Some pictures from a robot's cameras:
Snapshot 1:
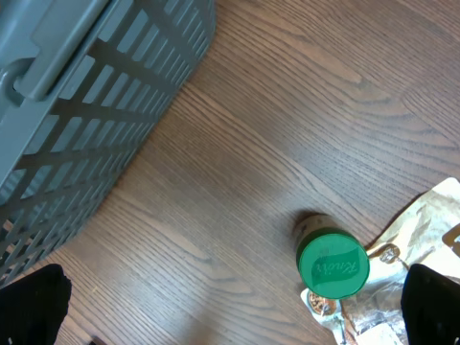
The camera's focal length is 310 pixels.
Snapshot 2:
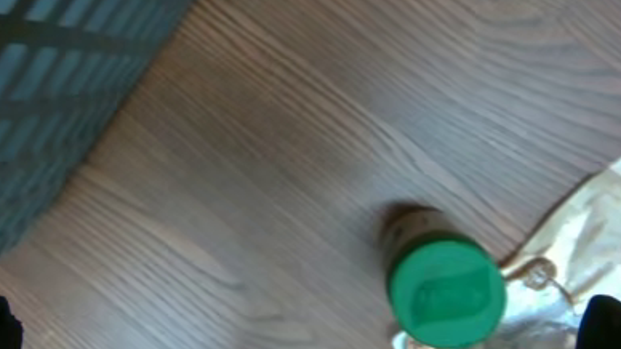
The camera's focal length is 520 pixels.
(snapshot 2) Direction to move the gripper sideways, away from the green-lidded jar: left.
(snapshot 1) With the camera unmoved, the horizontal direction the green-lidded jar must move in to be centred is left.
